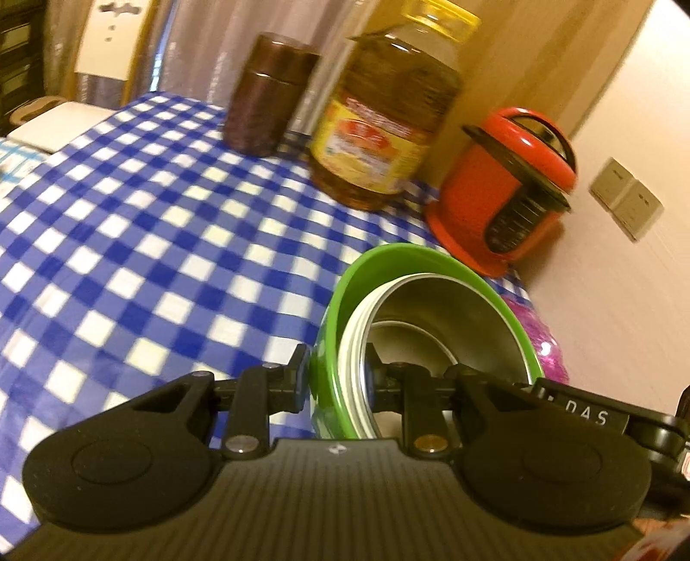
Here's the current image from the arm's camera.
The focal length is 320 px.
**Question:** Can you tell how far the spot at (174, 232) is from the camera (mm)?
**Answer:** I'd estimate 322 mm.

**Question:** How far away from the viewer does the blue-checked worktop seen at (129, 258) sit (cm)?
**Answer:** Around 27 cm.

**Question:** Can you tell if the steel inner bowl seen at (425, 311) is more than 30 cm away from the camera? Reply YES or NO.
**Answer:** NO

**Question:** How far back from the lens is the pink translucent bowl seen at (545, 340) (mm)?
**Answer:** The camera is 404 mm from the pink translucent bowl seen at (545, 340).

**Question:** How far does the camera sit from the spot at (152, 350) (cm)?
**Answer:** Approximately 23 cm.

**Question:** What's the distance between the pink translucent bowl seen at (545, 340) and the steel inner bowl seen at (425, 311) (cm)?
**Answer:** Just about 36 cm.

